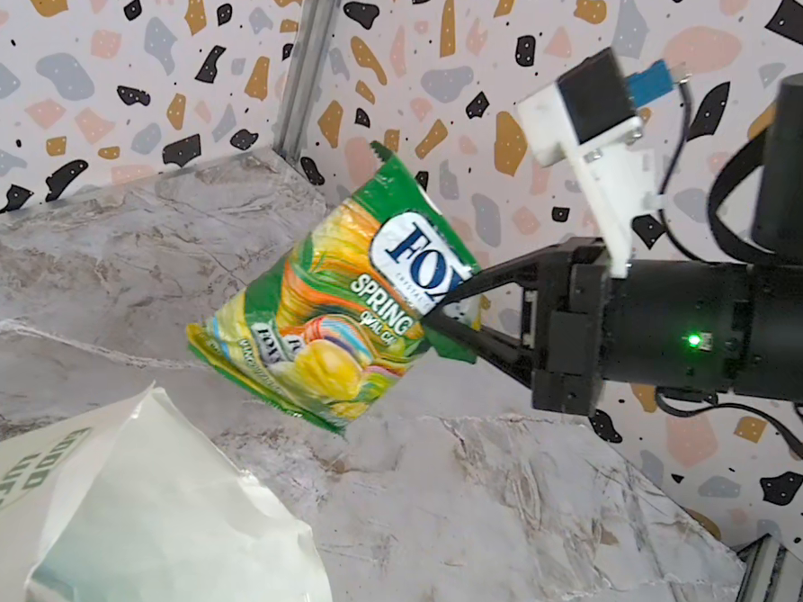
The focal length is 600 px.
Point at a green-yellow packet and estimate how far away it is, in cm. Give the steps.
Position in the image: (318, 335)
Edge pixels: (271, 402), (451, 227)
Apparent size = √((451 - 271)² + (402 - 227)²) = 251 px
True size ≈ 13.5 cm
Depth = focal length × true size / apparent size = 600 × 13.5 / 251 = 32.3 cm
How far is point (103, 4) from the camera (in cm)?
54.9
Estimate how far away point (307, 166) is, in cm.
86.1
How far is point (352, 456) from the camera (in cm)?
52.6
